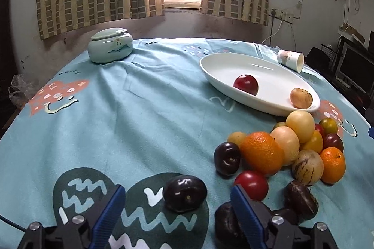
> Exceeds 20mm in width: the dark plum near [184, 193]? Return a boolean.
true
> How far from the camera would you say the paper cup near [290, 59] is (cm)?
40.0cm, roughly.
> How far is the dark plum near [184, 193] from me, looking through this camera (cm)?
12.4cm.
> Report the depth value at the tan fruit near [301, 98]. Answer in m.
It's roughly 0.227m from the lens.
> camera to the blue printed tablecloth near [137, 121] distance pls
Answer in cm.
It's about 21.4cm away.
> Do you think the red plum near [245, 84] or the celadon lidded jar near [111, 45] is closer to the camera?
The closer one is the red plum.
